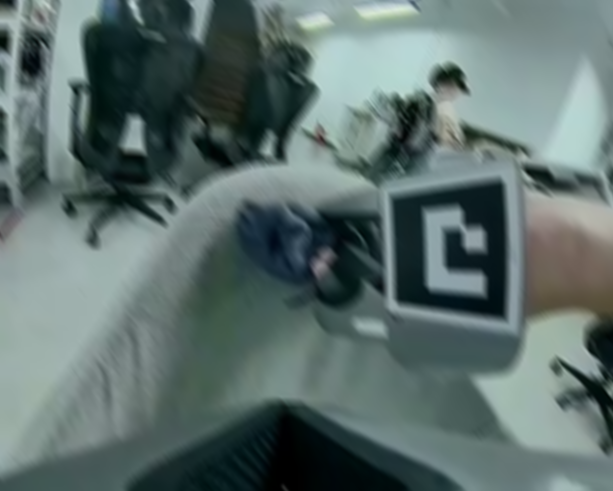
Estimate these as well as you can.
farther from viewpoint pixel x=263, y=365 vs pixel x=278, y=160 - pixel x=278, y=160
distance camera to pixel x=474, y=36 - 2.80 m
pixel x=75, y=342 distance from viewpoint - 0.80 m
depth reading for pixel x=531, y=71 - 2.34 m
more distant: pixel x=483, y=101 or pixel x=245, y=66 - pixel x=245, y=66
